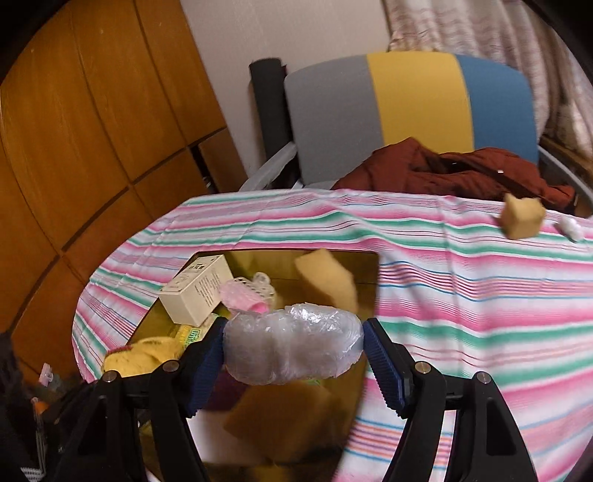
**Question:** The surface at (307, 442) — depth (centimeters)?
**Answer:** 11.7 cm

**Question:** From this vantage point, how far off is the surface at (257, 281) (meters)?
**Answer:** 0.281 m

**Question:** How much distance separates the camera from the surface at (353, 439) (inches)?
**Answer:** 5.4 in

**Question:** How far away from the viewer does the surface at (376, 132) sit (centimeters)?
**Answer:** 74.2 cm

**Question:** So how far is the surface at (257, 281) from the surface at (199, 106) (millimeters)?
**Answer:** 1186 mm

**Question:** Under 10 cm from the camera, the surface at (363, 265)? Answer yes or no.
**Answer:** no

